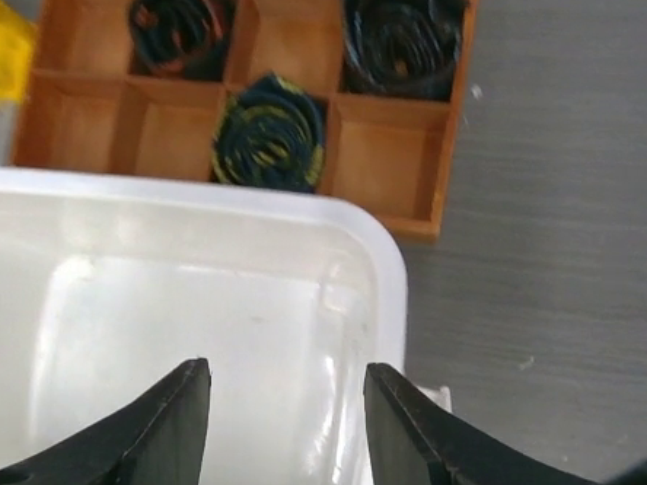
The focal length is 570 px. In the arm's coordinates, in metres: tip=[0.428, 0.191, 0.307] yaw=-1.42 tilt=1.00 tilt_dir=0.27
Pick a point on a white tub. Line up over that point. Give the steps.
White tub: pixel (15, 302)
Going straight down, the gripper lands at: (363, 372)
Offset right in the image ≈ -0.278 m
Offset up in the image ≈ 0.056 m
Image right, in the arm's axes = (cos(yaw), sin(yaw)) = (cos(-1.42), sin(-1.42)) = (0.150, -0.989)
Image up, in the arm's axes = (-sin(yaw), cos(yaw)) = (0.989, 0.150)
Move = offset right × image right + offset up × image up = -0.278 × (0.150, -0.989) + 0.056 × (0.989, 0.150) = (0.014, 0.283) m
Goal = tip + move = (0.428, 0.191) + (0.014, 0.283) = (0.442, 0.474) m
Length of the move = √(0.014² + 0.283²) = 0.283 m
Lined up already (within 0.02 m)? 0.283 ≥ 0.02, so no
